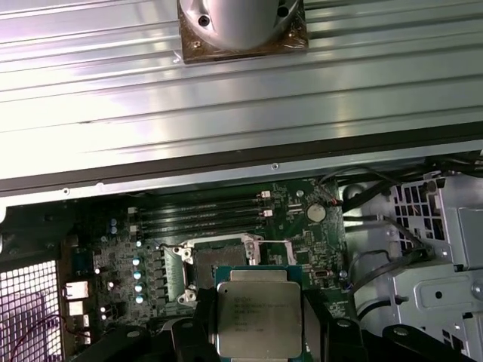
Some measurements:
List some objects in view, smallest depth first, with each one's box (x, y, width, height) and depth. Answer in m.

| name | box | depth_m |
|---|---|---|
| black cable | [429, 155, 45, 10] | 0.260 |
| black cable | [349, 248, 78, 48] | 0.264 |
| black cable | [435, 162, 48, 10] | 0.270 |
| black cable | [9, 314, 82, 48] | 0.278 |
| black cable | [339, 165, 96, 48] | 0.307 |
| black cable | [343, 216, 80, 31] | 0.321 |
| black cable | [337, 162, 97, 24] | 0.325 |
| black cable | [357, 299, 35, 22] | 0.330 |
| black cable | [318, 184, 24, 22] | 0.333 |
| green computer motherboard | [90, 179, 258, 145] | 0.334 |

